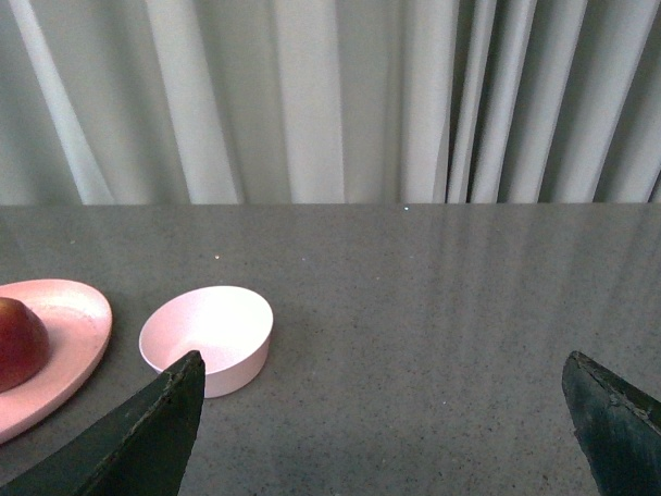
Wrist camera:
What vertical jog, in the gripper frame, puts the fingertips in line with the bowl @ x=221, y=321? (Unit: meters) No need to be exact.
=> Move 0.21 meters down.
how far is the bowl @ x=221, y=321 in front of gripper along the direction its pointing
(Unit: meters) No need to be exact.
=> Roughly 0.29 meters ahead of the tips.
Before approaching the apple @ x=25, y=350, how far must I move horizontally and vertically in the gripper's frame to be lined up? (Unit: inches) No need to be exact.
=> It's 12 inches left and 7 inches down.
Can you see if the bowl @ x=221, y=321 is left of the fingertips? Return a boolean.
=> True
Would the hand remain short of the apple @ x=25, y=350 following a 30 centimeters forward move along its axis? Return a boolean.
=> False
